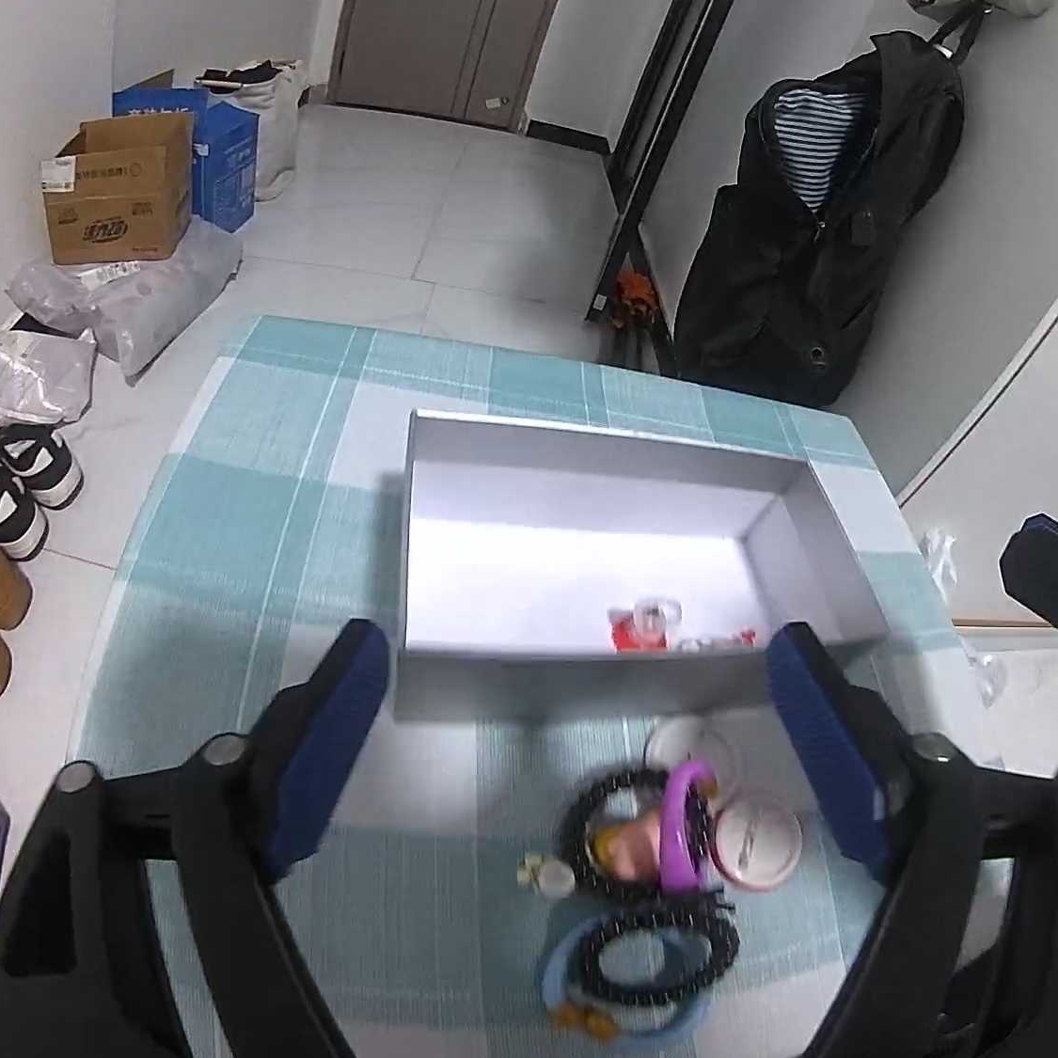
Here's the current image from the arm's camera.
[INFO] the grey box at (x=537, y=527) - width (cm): 11.1
